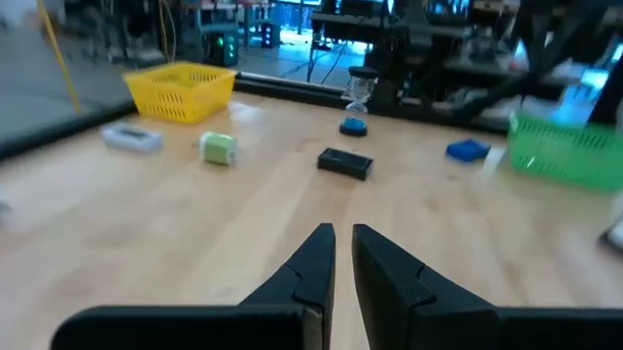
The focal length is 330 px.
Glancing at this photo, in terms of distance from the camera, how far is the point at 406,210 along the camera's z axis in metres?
0.336

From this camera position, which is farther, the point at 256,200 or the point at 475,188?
the point at 475,188

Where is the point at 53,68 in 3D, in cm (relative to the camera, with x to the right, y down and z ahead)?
(-289.5, -119.4, 366.8)

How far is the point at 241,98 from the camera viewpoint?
24.92 inches

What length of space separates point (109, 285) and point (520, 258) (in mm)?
323

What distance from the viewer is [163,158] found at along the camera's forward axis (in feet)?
1.259

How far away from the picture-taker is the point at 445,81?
0.926 m

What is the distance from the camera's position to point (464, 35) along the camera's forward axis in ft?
2.879

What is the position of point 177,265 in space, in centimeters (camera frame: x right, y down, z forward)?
(-9.8, 6.6, 24.0)

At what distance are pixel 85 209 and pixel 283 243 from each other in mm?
178

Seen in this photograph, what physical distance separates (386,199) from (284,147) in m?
0.165

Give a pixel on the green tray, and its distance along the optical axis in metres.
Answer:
[572, 153], 0.424 metres

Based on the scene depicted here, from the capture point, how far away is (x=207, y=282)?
228 millimetres

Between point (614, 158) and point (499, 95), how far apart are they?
0.198 meters

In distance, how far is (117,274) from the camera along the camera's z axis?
0.225 meters

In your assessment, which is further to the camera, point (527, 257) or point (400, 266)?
point (527, 257)

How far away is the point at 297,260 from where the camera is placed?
0.077 m

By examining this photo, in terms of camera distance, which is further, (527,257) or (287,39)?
(287,39)
